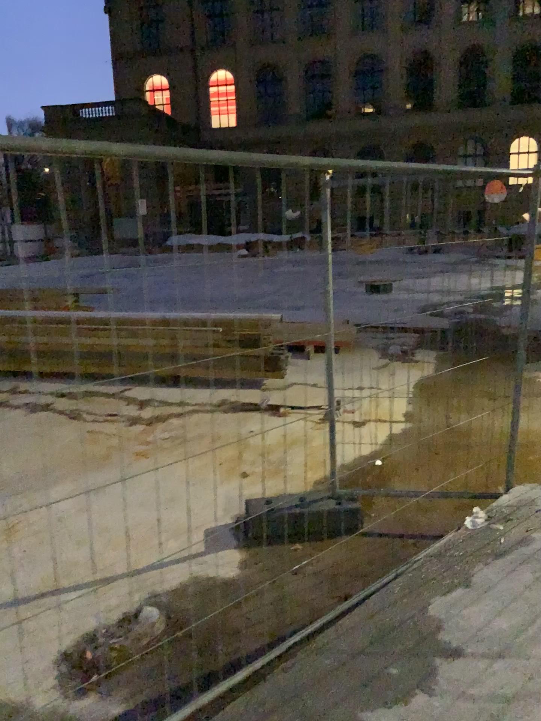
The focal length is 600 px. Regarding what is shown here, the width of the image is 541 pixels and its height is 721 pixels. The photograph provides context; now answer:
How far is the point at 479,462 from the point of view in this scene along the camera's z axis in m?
3.26

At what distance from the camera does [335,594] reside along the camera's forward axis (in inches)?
108

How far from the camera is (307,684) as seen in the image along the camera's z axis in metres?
2.06

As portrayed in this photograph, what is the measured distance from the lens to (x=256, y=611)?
2609mm

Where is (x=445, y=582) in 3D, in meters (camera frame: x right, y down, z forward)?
(0.75, 0.98, 2.55)

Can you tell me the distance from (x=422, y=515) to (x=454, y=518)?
0.16 meters

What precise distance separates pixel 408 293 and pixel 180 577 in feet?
5.98

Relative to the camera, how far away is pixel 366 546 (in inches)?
120

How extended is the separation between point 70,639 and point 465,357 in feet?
7.30

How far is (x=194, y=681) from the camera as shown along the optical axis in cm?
230

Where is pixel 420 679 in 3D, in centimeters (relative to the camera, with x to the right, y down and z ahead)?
(51, 111, 204)

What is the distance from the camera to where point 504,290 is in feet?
9.75

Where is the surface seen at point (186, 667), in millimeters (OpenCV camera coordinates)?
(-331, 1253, 2383)

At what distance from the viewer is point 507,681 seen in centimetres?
200

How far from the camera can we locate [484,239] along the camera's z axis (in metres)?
2.89
